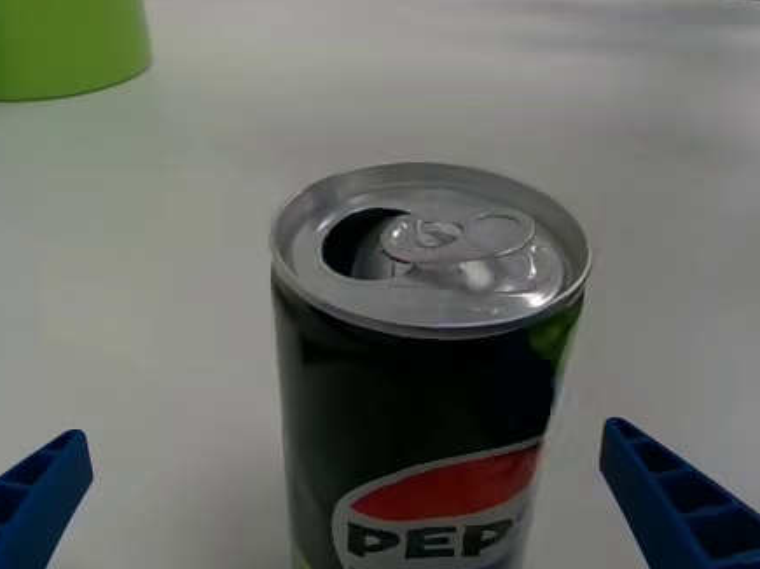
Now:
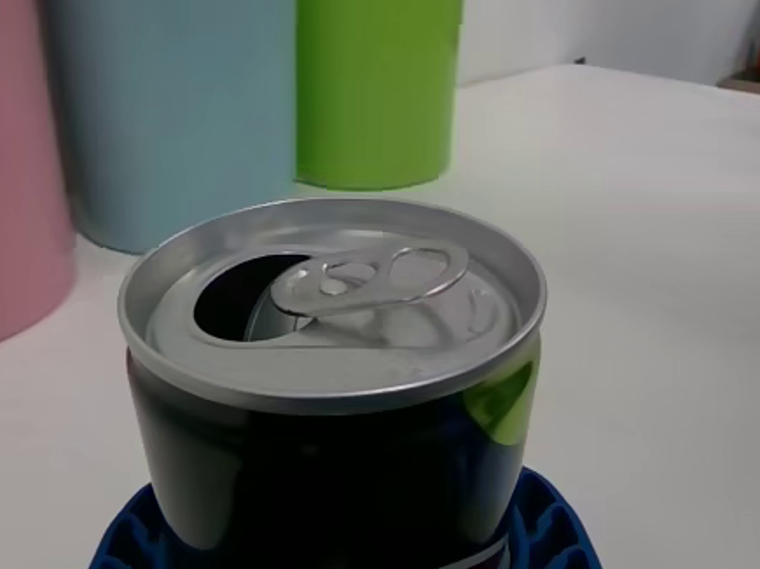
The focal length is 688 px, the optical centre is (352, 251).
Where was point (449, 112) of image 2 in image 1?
[141, 4]
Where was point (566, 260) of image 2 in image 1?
[261, 143]
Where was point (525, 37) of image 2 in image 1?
out of view
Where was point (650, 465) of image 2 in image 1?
hidden
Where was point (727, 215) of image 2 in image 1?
[430, 81]
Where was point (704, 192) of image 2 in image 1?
[414, 63]
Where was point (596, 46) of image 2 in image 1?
out of view
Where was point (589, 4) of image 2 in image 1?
out of view
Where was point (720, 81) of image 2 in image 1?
out of view
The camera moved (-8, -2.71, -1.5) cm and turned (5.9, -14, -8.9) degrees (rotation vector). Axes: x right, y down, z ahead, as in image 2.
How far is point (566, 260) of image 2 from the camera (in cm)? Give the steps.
Match in image 1: (261, 143)
Lens distortion: small
Corrected for the turn = (261, 143) rotated by (-5.9, 14, 8.9) degrees = (442, 215)
Shift in x = 442 − 566 = -124 px
Pixels from centre = 442 − 352 = 90 px
Depth = (focal length × move right − pixels from centre × move ahead) ÷ shift = (688 × (-8) − 90 × (-1.5)) ÷ (-124) = (-5504 − (-135)) ÷ (-124) = -5369 ÷ (-124) = 43.3 cm
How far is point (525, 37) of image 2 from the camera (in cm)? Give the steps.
Match in image 1: out of view, so can't triangulate
Depth by eye ≈ 87.8 cm
